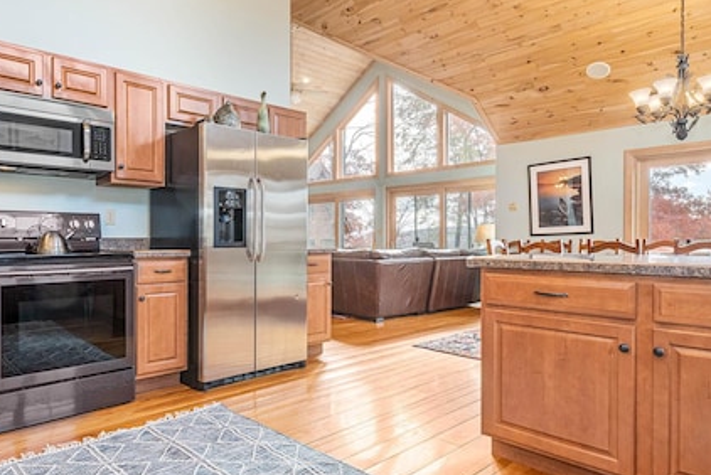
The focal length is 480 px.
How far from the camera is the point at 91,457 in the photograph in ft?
6.72

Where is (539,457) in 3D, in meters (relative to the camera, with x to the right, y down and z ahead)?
(0.80, 0.97, 2.24)

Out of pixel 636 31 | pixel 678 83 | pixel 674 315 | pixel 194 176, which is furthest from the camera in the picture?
pixel 636 31

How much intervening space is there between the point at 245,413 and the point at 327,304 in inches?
59.7

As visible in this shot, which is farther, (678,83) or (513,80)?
(513,80)

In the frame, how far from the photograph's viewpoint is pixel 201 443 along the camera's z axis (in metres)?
2.26

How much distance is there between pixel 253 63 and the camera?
401 centimetres

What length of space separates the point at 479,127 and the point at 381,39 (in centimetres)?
317

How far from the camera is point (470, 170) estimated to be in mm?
9205

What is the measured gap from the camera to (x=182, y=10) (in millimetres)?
3577

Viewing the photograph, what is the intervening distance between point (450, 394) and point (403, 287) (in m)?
2.76

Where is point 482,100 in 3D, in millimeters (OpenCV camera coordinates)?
(1788, -1987, 7218)

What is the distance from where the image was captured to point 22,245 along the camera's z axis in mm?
2716

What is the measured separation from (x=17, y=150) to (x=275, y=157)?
164 cm

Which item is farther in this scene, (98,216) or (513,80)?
(513,80)

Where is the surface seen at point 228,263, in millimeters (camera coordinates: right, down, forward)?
(-882, 179, 3209)

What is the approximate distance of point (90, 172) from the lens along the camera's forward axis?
115 inches

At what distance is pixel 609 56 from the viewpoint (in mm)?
5902

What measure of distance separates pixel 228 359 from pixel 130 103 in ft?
6.12

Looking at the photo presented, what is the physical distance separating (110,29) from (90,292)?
73.1 inches

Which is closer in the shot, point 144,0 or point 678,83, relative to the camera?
point 144,0

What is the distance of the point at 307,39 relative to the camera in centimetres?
909

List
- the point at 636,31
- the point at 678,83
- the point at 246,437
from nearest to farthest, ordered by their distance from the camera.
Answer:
the point at 246,437 < the point at 678,83 < the point at 636,31
